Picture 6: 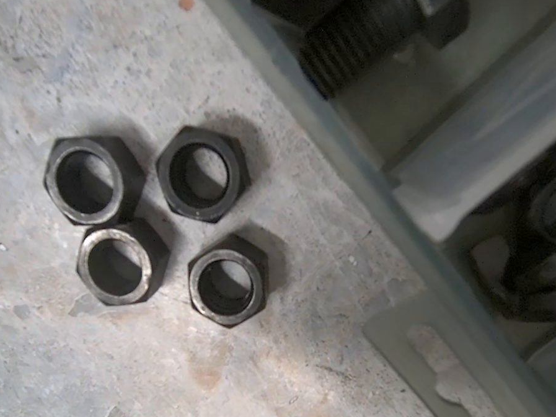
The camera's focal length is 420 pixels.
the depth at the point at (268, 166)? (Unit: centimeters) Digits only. 11.8
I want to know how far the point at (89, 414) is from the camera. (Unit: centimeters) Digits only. 13.3
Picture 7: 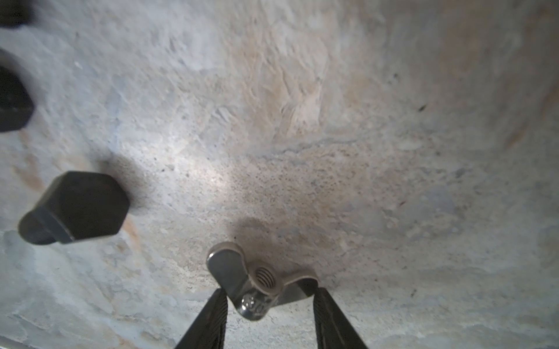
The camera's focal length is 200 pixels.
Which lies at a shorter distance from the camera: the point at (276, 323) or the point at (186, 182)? point at (186, 182)
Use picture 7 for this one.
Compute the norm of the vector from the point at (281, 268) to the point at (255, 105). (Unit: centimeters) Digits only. 7.4
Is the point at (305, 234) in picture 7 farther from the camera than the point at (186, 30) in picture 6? Nope.
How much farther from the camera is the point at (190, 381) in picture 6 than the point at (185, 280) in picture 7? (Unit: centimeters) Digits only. 2.1
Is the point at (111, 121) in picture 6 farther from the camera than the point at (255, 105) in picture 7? Yep.
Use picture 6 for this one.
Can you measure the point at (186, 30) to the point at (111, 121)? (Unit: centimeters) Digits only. 3.0
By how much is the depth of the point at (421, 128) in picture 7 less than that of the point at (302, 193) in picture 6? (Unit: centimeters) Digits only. 4.7
